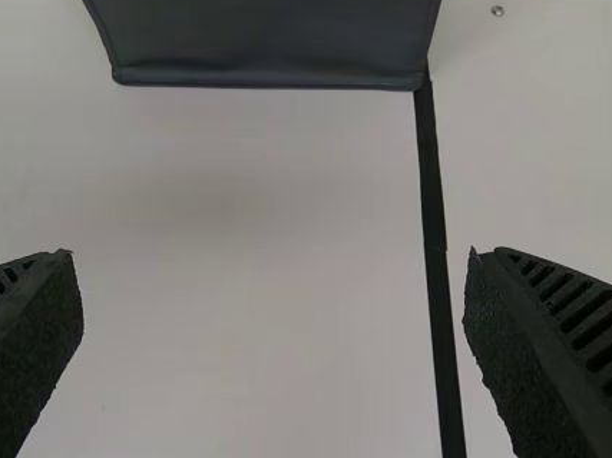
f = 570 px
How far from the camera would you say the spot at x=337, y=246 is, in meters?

0.469 meters from the camera.

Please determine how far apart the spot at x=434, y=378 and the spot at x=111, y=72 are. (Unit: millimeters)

Approximately 409 millimeters.

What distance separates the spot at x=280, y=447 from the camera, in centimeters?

Maybe 40.3 centimeters.

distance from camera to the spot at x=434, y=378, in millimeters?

Somewhere near 424 millimeters.

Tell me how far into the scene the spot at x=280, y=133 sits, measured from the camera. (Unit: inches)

It's 20.3 inches away.

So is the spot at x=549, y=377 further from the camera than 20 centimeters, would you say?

No

